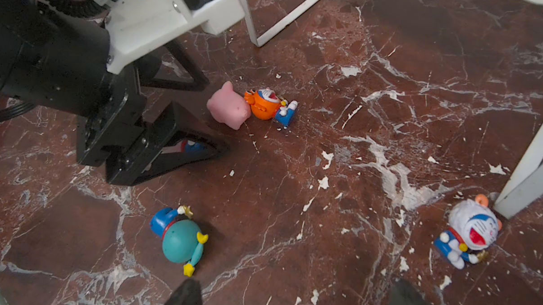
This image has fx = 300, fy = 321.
Prompt: Along the direction of approach, how far does the pink pig lie ahead of the tips? (in mm)
Response: 202 millimeters

Prompt: Align with the teal figurine: left or right?
Response: left

Prompt: i need the depth for the teal figurine
(in mm)
Response: 225 millimeters

Prompt: Relative to the hand, does the pink pig fall on the left or right?
Response: left

